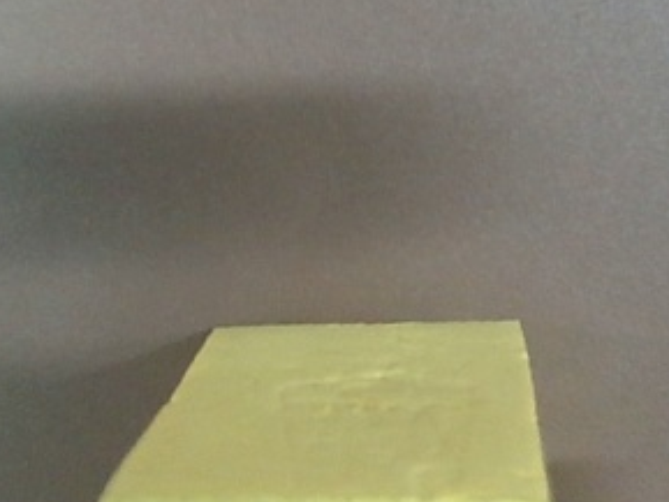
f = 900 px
What's the camera depth reading for the yellow block @ column 336, row 447? Report lengths in centimetres.
=> 12.3 cm.
Distance from camera to pixel column 498, row 482: does it exceed 24 cm?
=> Nope.
Can you tell how far pixel column 144, row 19 is from the camera? Report lengths in centimetres.
=> 16.3 cm.
Determine whether pixel column 612, row 130 is located at a distance greater than 30 cm from the camera.
=> Nope.
I want to know how far pixel column 394, row 322 is from the camera. Report lengths in centimetres.
=> 17.3 cm.
Give the 3D distance separating pixel column 498, row 482 and the yellow block @ column 336, row 447. Report lengths in centimetres.
=> 2.3 cm.
how far away is pixel column 545, row 135 from the camera in this shot
Report lengths in centimetres.
=> 15.9 cm.
